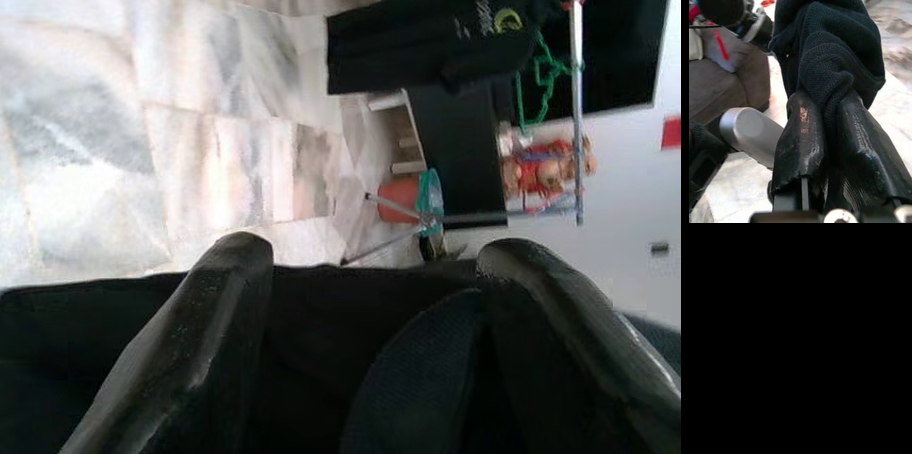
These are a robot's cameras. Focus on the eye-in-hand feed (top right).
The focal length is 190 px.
**So how far away from us is the black cloth located at column 836, row 56 in this picture?**
8.0 centimeters

**Where along the depth axis is the spot at pixel column 825, row 130, counting from the camera?**
6.8 centimeters

**what is distance of the spot at pixel column 829, row 123 to the camera**
6.8 centimeters

**Figure out whether the spot at pixel column 729, row 8 or the spot at pixel column 750, row 75 is nearer the camera.**
the spot at pixel column 729, row 8

**Tell me the distance from the viewpoint to the spot at pixel column 746, row 141.**
33.6 centimeters

